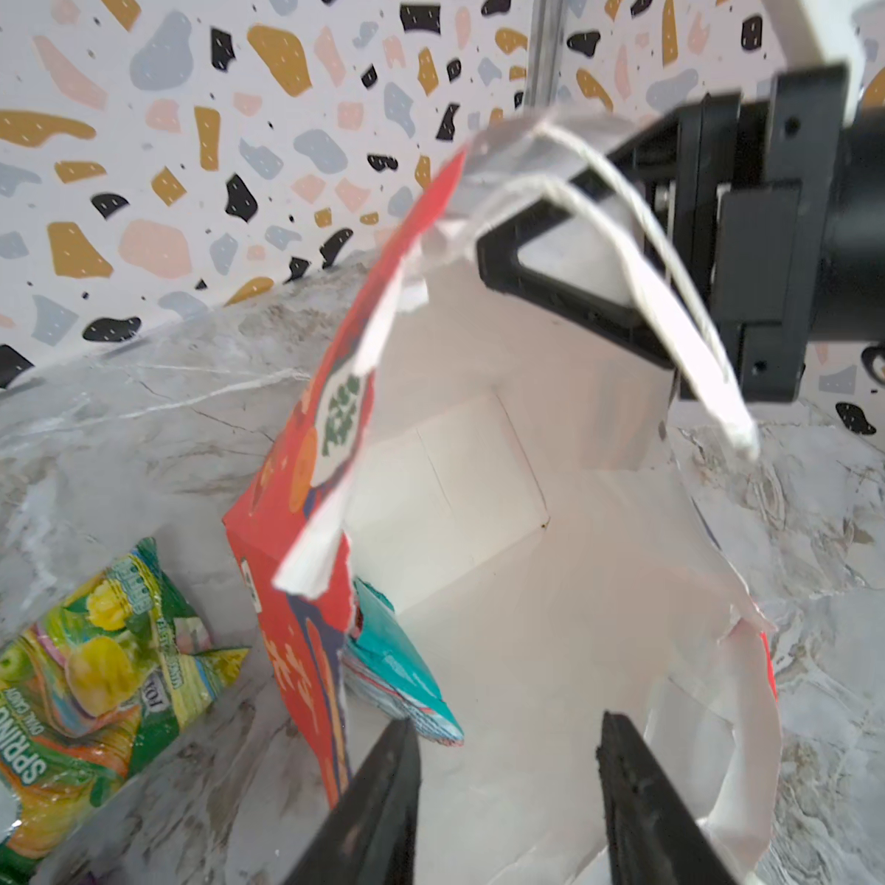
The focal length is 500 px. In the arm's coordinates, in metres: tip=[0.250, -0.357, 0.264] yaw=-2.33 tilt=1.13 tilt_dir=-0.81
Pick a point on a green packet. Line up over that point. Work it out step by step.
Green packet: pixel (18, 751)
Spot straight below the gripper: (462, 841)
Offset right in the picture: about -0.240 m
Offset up in the picture: about 0.037 m
Picture right, in the arm's axes = (cos(yaw), sin(yaw)) = (cos(-2.33), sin(-2.33)) = (-0.688, -0.725)
Picture up, in the arm's axes = (-sin(yaw), cos(yaw)) = (0.725, -0.688)
Move = offset right * picture right + offset up * picture up = -0.240 * (-0.688, -0.725) + 0.037 * (0.725, -0.688) = (0.192, 0.149) m
New position = tip + move = (0.250, -0.357) + (0.192, 0.149) = (0.442, -0.208) m
Distance to move = sqrt(0.192^2 + 0.149^2) = 0.243 m
Lined up to begin with (within 0.02 m)? 0.243 >= 0.02, so no
